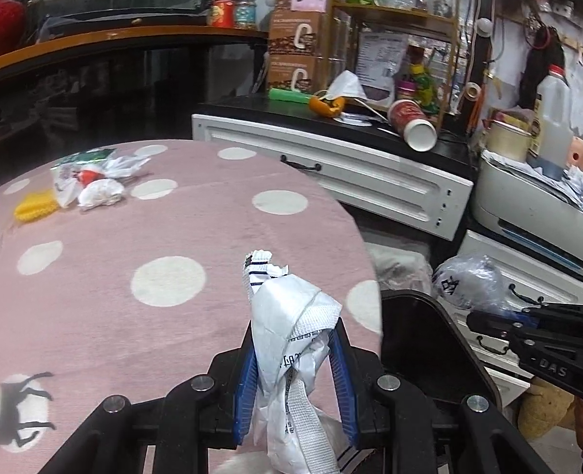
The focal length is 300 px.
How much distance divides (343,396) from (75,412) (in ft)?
0.602

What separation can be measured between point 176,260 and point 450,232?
0.562 metres

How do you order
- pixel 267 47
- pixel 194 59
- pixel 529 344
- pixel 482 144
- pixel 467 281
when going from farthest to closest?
pixel 194 59 > pixel 267 47 > pixel 482 144 > pixel 467 281 > pixel 529 344

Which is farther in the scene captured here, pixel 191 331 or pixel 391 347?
pixel 391 347

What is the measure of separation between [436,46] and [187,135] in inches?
45.28

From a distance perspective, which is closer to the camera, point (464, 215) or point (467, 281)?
point (467, 281)

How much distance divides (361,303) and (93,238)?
0.300 metres

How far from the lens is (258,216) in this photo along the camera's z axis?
1.151ft

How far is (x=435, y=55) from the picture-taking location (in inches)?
28.64

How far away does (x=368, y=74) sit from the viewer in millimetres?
724

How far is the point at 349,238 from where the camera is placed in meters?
0.327

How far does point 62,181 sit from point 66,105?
1.715 m

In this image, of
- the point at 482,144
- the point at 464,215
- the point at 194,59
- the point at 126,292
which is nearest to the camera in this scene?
the point at 126,292

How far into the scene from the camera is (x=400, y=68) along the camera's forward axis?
2.205 ft

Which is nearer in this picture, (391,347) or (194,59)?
(391,347)

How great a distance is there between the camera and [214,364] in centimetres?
8.7

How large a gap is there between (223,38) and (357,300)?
993mm

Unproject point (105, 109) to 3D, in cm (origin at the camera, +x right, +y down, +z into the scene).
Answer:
(-90.4, -63.2, 114.9)

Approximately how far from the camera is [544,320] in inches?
6.72

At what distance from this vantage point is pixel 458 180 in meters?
0.534

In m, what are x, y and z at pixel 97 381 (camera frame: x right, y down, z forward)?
(-0.137, 0.098, 0.157)

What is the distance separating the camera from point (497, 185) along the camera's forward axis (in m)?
0.474

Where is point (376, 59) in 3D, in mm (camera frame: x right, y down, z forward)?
(233, -494, 695)
